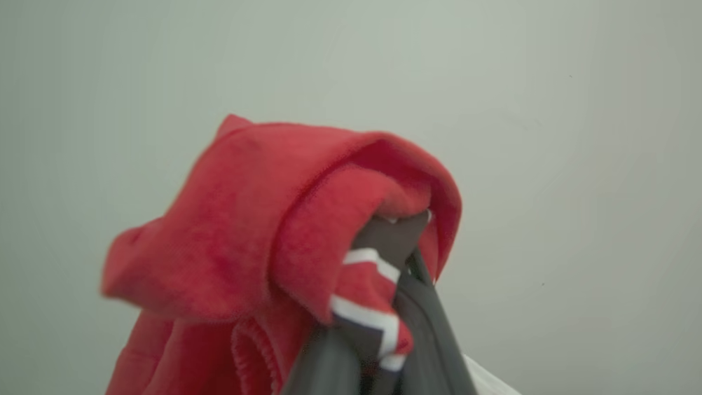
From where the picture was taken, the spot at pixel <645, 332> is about 66.8 cm away.
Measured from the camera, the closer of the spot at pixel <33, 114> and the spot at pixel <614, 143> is the spot at pixel <33, 114>.
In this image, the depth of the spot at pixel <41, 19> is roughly 50.0 cm.
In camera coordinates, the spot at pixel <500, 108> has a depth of 57.6 cm.
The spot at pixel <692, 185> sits 63.0 cm from the camera.
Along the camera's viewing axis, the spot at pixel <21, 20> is 49.8 cm out.
